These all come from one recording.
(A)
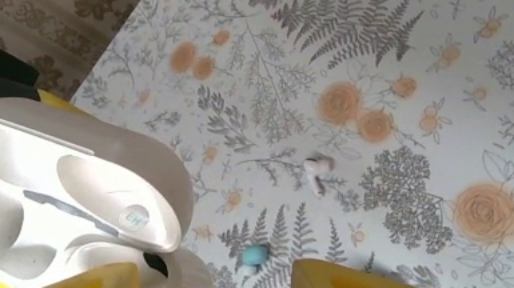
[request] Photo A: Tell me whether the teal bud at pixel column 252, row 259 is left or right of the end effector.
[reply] Right, I think.
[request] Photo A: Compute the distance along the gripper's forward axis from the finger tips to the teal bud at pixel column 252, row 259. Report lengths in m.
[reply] Approximately 0.265 m.
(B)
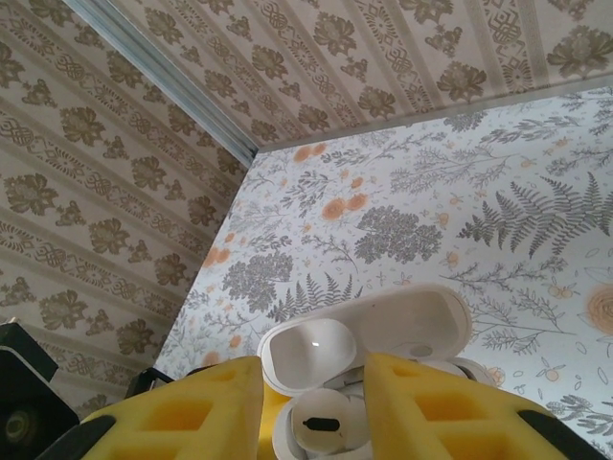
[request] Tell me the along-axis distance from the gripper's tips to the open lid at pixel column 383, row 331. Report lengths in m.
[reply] That'd be 0.010 m.
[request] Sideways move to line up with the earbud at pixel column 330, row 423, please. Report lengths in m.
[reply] 0.005 m right.
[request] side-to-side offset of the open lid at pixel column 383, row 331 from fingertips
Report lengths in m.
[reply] Should be 0.019 m right.
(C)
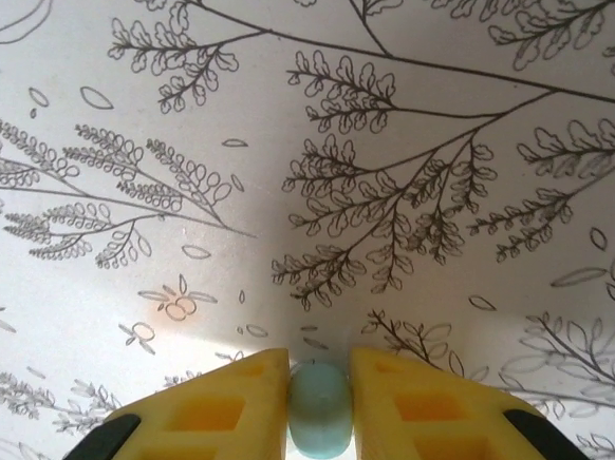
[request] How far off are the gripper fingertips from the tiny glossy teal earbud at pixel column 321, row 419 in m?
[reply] About 0.013 m straight-line.
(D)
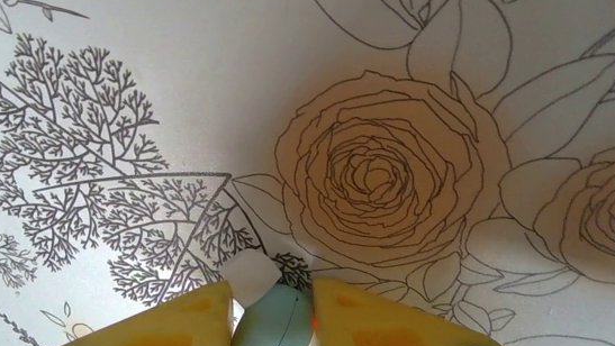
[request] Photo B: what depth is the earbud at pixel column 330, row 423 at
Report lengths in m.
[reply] It's roughly 0.100 m from the lens.
